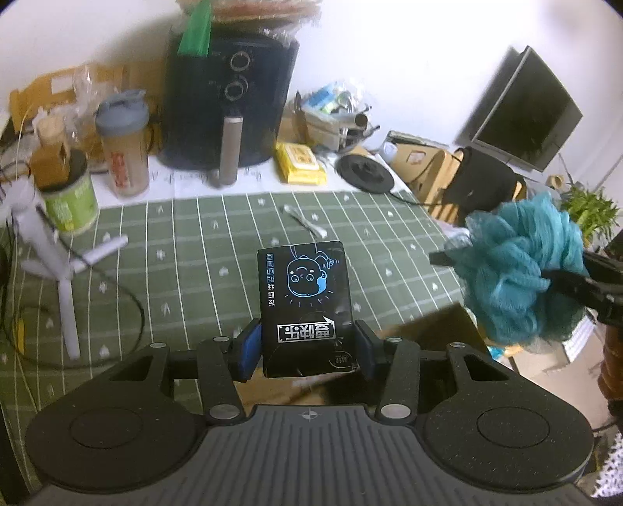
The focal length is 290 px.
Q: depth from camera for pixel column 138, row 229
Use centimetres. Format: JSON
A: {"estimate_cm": 43.1}
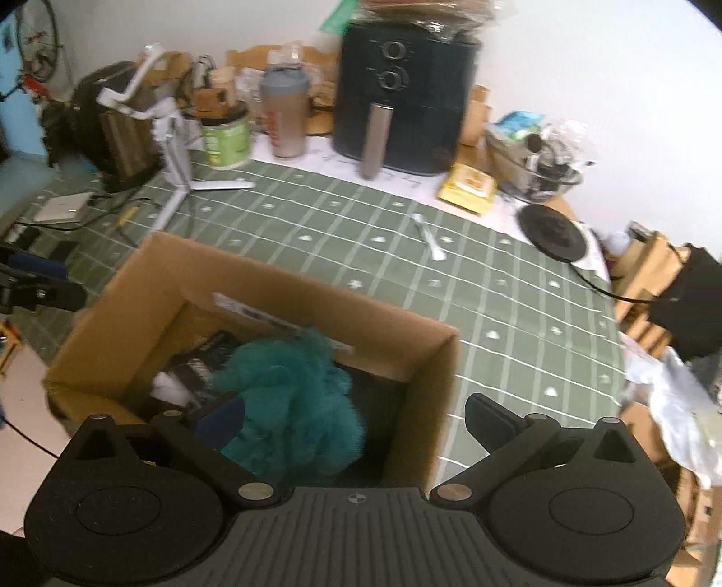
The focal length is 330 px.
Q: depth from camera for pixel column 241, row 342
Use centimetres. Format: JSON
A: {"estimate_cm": 33.1}
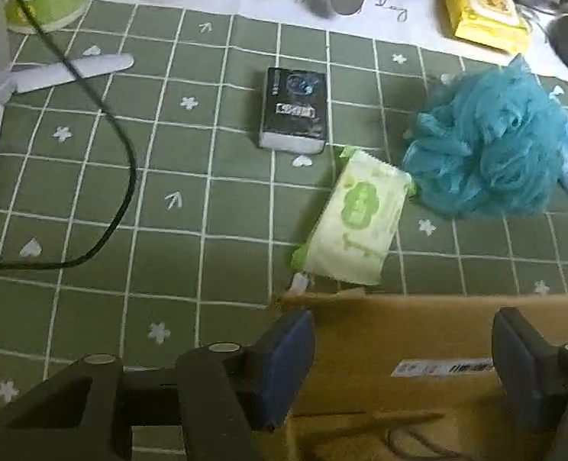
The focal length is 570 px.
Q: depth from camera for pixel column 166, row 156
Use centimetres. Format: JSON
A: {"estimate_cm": 43.2}
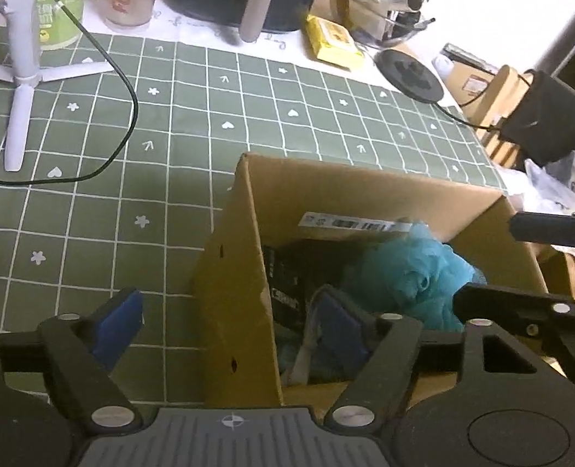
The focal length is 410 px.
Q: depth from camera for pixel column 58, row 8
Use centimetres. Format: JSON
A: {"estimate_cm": 40.5}
